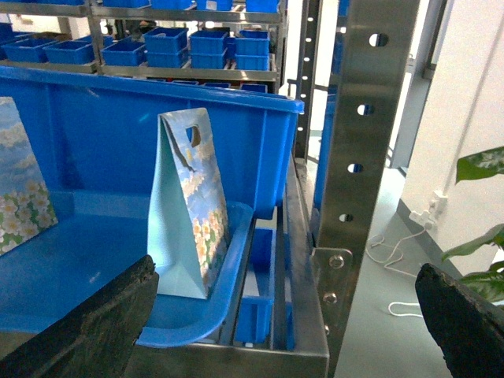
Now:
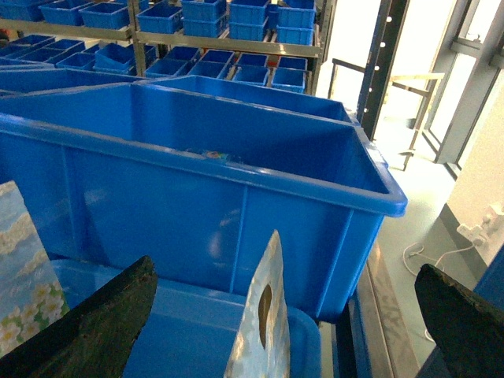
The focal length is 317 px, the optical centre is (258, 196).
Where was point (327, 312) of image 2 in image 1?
[263, 209]
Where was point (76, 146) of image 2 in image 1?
[58, 83]
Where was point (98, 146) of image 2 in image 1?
[74, 81]
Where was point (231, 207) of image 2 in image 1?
hidden
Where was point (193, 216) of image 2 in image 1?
[151, 133]
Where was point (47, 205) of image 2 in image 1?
[33, 140]
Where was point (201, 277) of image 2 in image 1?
hidden
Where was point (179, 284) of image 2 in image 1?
[143, 197]
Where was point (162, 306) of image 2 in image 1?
[130, 214]
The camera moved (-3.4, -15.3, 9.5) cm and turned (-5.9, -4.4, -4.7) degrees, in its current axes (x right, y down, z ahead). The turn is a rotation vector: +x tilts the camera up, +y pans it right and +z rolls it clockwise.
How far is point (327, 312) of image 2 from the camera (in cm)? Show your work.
Match in image 1: (263, 209)
Lens distortion: small
Corrected for the turn = (263, 209) rotated by (5.9, 4.4, 4.7) degrees = (288, 178)
Shift in y = 178 - 312 = -134 px
Pixels from centre = 178 - 196 = -18 px
Depth = (focal length * move down - pixels from centre * move ahead) / shift = (317 * (-15.3) - (-18) * 9.5) / (-134) = (-4850.1 - (-171)) / (-134) = -4679.1 / (-134) = 34.9 cm
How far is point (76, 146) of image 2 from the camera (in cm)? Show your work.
Match in image 1: (58, 83)
Lens distortion: small
Corrected for the turn = (58, 83) rotated by (5.9, 4.4, 4.7) degrees = (94, 35)
Shift in y = 35 - 146 = -111 px
Pixels from centre = 35 - 196 = -161 px
Depth = (focal length * move down - pixels from centre * move ahead) / shift = (317 * (-15.3) - (-161) * 9.5) / (-111) = (-4850.1 - (-1529.5)) / (-111) = -3320.6 / (-111) = 29.9 cm
